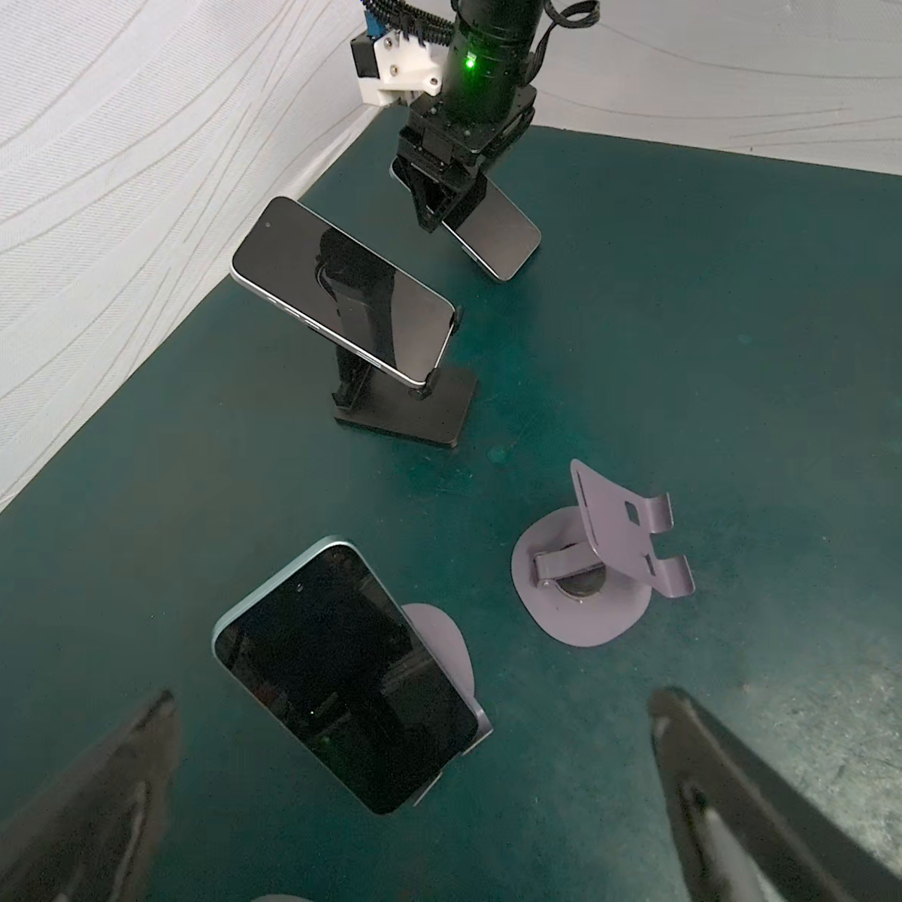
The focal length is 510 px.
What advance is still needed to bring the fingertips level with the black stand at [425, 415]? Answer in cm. 31.6 cm
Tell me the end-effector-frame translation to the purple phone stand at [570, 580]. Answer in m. Right by 0.105 m, down by 0.139 m and forward by 0.189 m
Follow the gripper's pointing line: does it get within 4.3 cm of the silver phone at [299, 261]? No
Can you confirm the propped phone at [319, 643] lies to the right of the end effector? No
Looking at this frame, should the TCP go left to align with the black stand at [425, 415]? No
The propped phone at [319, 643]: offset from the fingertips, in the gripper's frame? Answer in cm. Left by 3.9 cm, down by 9.0 cm and forward by 10.0 cm
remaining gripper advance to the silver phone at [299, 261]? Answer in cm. 28.4 cm
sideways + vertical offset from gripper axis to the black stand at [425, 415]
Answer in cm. Right by 1.5 cm and down by 8.7 cm
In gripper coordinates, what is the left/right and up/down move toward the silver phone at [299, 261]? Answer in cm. Left by 7.0 cm and up by 3.2 cm
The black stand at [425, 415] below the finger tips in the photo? No
